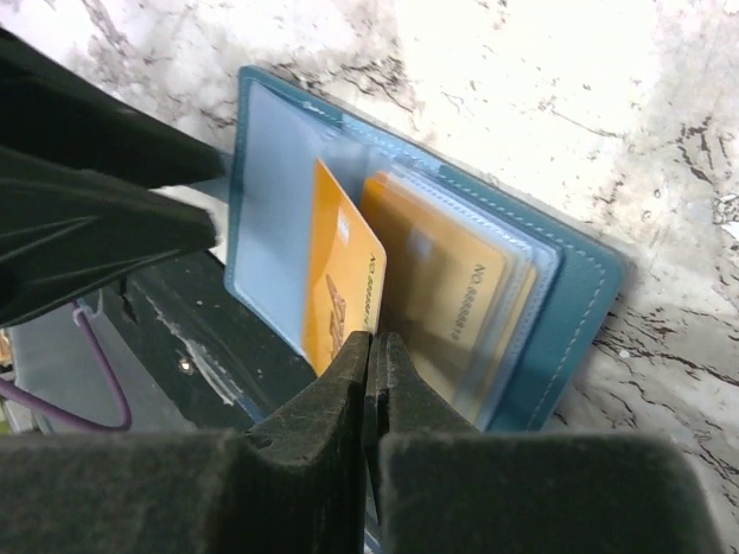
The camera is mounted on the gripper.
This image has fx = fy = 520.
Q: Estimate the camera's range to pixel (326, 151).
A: 178 millimeters
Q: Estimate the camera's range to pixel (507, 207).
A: 134 millimeters
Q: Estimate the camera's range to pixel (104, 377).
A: 447 millimeters
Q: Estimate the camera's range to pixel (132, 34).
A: 276 millimeters
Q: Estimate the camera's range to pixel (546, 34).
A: 120 millimeters
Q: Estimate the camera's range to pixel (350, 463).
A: 80 millimeters
